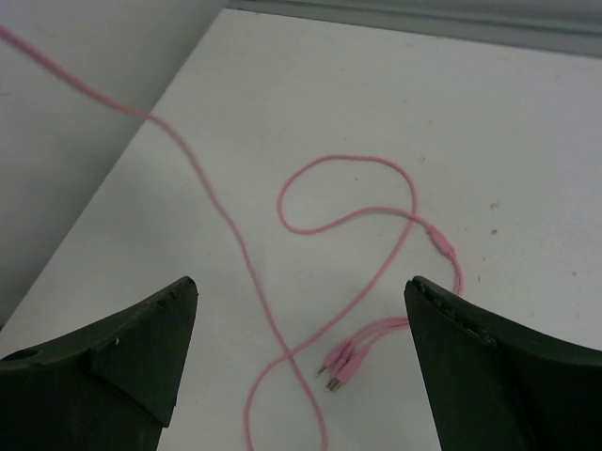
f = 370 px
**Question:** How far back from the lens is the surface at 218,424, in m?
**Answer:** 0.38 meters.

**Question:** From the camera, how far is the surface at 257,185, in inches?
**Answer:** 19 inches.

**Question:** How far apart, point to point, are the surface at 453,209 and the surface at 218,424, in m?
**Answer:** 0.32 meters.

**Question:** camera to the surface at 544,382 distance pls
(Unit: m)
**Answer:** 0.06 meters.

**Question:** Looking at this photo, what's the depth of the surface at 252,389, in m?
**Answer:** 0.38 meters.

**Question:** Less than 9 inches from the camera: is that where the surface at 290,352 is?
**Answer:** No.

